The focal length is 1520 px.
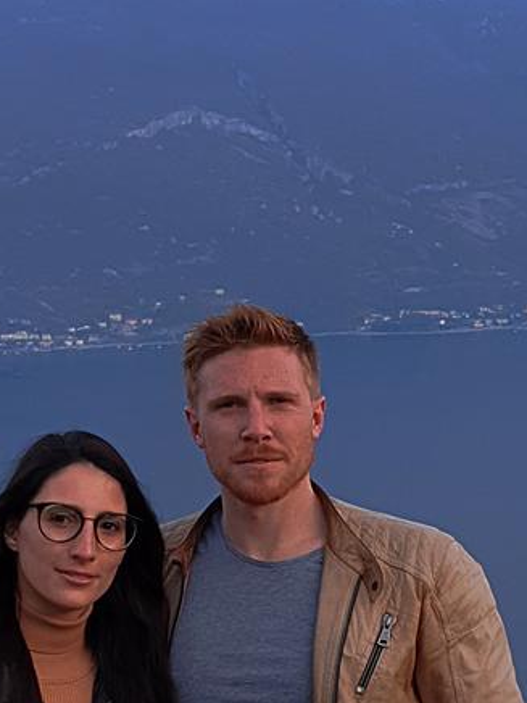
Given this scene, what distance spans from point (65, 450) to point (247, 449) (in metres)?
0.19

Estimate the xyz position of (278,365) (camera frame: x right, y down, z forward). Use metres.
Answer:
(0.02, 0.01, 1.61)

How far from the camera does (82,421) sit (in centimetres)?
4462

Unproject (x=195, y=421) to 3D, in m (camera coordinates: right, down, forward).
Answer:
(-0.07, 0.08, 1.66)

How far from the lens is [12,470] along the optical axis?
1576 mm

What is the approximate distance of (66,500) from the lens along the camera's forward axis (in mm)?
1523

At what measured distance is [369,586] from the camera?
61.8 inches

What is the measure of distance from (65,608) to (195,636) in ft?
0.53

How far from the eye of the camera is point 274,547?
5.34 ft

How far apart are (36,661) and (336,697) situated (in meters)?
0.31

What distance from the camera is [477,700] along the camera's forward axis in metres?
1.58

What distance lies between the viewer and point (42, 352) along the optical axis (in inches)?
2409

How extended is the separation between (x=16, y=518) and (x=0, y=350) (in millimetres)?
60073

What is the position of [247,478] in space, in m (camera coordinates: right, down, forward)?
(-0.02, 0.13, 1.59)

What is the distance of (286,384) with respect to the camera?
5.24 feet

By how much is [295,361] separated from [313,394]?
0.14 ft

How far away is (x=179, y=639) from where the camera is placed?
5.31 ft

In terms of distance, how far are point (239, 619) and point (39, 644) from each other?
8.5 inches
